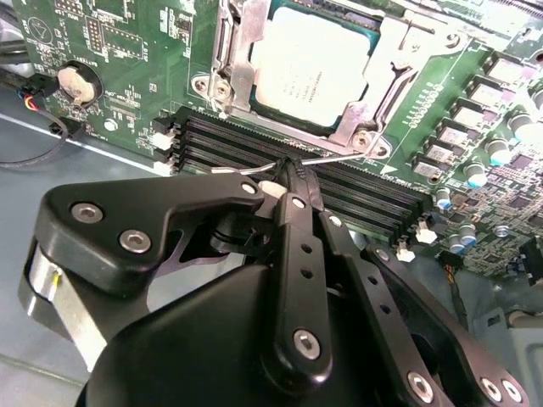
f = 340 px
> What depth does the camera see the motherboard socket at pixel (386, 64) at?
The depth is 13.2 centimetres.
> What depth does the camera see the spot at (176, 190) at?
The depth is 9.7 centimetres.
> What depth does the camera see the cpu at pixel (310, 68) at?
The depth is 13.8 centimetres.
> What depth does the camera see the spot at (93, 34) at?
The depth is 16.0 centimetres.
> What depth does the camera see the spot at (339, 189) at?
The depth is 18.8 centimetres.
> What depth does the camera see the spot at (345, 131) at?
The depth is 15.6 centimetres.
